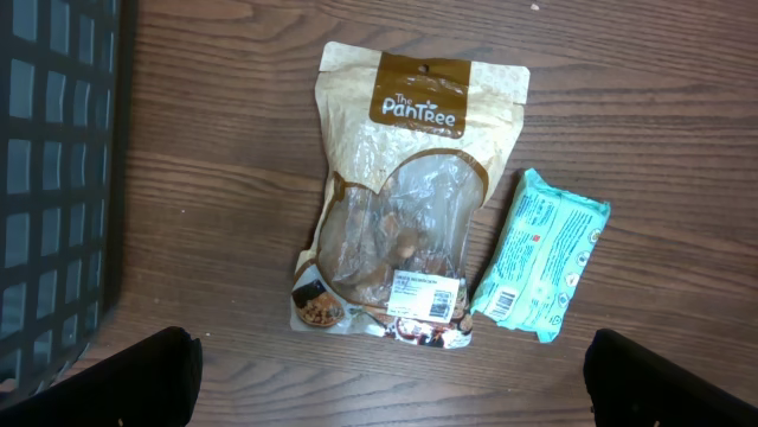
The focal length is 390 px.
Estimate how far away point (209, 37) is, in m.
0.297
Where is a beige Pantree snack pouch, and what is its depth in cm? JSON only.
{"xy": [422, 116], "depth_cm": 28.0}
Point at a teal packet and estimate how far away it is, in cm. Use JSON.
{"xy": [557, 220], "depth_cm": 29.2}
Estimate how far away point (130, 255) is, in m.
0.315
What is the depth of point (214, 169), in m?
0.308
